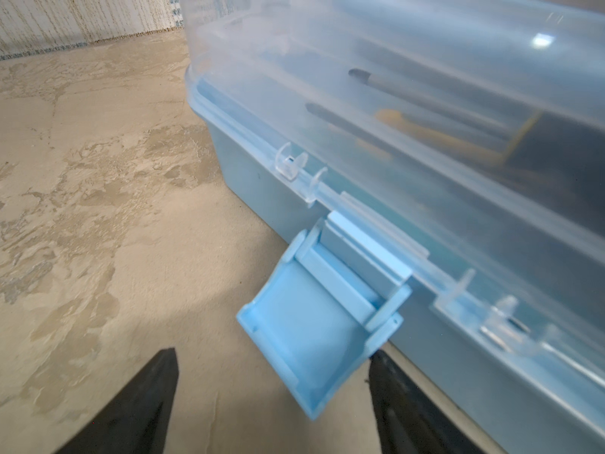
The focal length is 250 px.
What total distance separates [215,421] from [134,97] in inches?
11.51

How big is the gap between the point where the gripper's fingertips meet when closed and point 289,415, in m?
0.045

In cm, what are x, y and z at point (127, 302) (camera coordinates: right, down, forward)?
(-10.6, 4.3, 14.2)

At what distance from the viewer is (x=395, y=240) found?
0.286ft

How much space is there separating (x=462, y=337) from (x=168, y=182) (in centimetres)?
20.1

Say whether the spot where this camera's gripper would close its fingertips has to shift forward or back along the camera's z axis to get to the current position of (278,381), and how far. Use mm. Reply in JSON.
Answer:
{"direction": "forward", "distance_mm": 35}

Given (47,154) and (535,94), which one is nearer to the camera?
(535,94)

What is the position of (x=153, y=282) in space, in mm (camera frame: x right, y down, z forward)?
(-94, 33, 150)

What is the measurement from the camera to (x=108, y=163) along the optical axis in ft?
0.660

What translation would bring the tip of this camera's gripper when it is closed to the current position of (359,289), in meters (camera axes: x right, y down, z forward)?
(0.033, -0.027, 0.002)

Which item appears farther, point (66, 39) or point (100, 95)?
point (66, 39)

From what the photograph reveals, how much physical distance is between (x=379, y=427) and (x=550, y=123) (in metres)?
0.096

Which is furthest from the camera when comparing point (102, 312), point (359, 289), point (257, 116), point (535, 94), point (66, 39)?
point (66, 39)

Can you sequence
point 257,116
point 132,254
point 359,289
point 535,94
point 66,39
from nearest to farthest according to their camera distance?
point 535,94, point 359,289, point 257,116, point 132,254, point 66,39

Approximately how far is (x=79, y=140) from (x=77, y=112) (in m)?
0.051

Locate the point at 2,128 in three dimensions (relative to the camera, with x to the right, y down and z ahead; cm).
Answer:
(-30.9, -9.5, 22.0)

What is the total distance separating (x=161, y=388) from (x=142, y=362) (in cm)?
6.5

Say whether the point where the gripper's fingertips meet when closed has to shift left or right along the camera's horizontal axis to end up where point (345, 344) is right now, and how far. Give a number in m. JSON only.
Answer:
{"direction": "right", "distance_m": 0.028}

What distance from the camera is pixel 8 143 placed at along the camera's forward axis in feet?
0.687

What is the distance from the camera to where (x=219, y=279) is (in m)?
0.154

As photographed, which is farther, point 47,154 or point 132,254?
point 47,154

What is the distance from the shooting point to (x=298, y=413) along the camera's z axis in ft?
0.406

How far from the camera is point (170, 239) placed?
16.6cm

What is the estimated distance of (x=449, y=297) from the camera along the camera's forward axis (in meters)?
0.080

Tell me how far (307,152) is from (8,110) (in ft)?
1.182

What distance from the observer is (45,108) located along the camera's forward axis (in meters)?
0.239

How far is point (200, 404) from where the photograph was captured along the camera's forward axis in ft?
0.397
